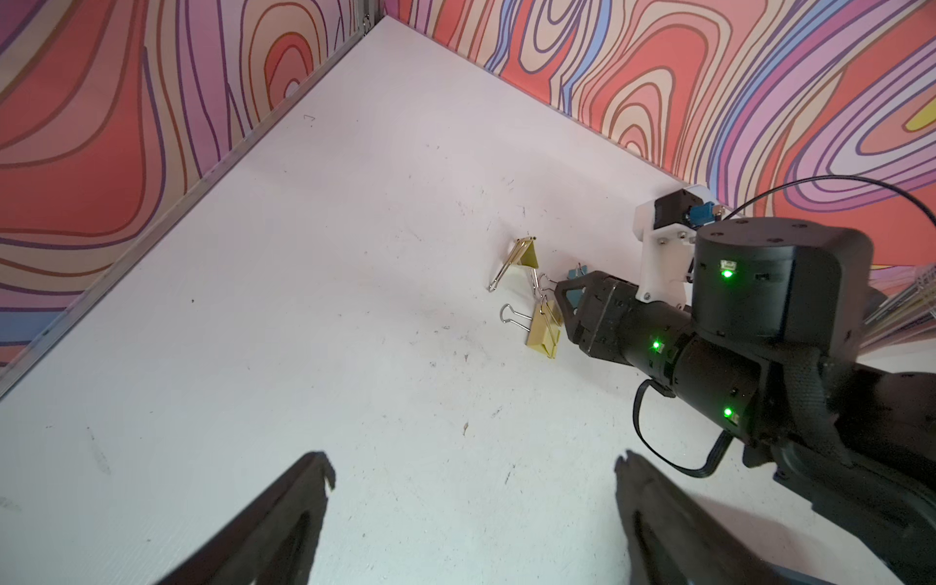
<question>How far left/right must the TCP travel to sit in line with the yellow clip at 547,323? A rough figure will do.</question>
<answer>right 85 mm</answer>
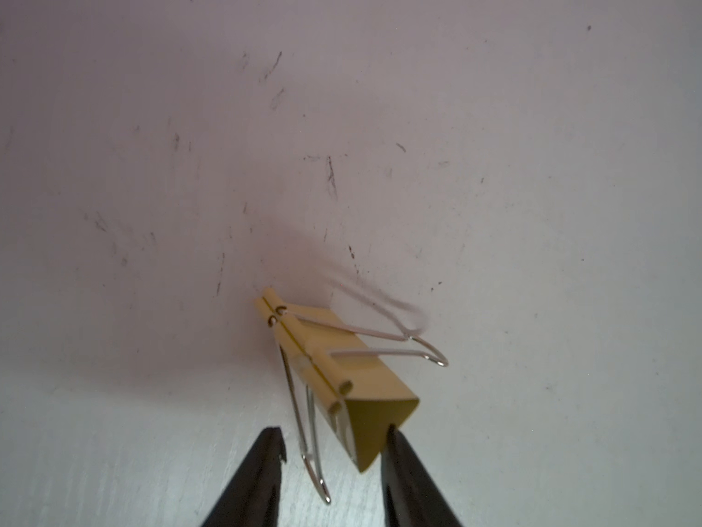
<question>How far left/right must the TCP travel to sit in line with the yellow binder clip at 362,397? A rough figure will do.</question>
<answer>right 10 mm</answer>
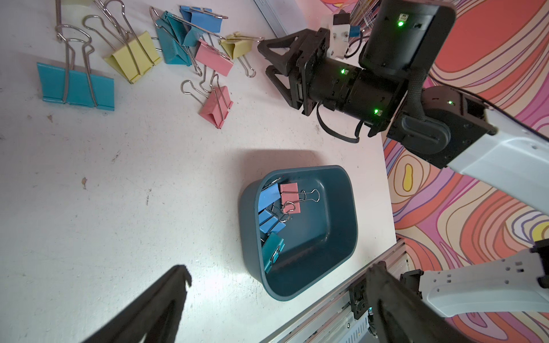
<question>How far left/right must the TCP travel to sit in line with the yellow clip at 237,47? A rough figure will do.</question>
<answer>left 61 mm</answer>
